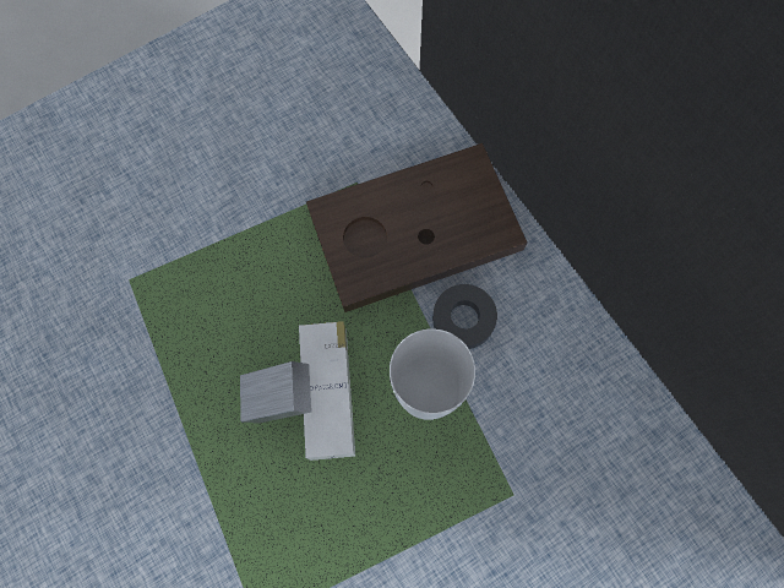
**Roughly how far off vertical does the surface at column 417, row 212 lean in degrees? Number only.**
90

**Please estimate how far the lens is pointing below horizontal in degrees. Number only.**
73

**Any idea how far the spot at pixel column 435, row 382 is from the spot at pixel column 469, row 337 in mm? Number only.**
61

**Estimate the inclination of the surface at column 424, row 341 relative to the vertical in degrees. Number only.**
3

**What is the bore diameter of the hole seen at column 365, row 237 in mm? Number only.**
49

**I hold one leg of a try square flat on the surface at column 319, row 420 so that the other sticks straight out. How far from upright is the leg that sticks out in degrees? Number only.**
0

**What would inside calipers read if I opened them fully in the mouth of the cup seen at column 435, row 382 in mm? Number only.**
78

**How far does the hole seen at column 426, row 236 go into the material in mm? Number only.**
22

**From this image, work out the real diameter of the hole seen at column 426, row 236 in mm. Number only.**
19

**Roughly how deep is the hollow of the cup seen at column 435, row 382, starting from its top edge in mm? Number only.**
98

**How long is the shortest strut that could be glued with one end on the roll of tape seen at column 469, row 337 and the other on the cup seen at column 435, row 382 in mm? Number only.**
17

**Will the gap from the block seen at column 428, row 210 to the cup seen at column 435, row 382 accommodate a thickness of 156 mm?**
No.

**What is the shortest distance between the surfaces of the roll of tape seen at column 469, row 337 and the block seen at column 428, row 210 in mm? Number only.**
17

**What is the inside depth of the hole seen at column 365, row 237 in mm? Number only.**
9

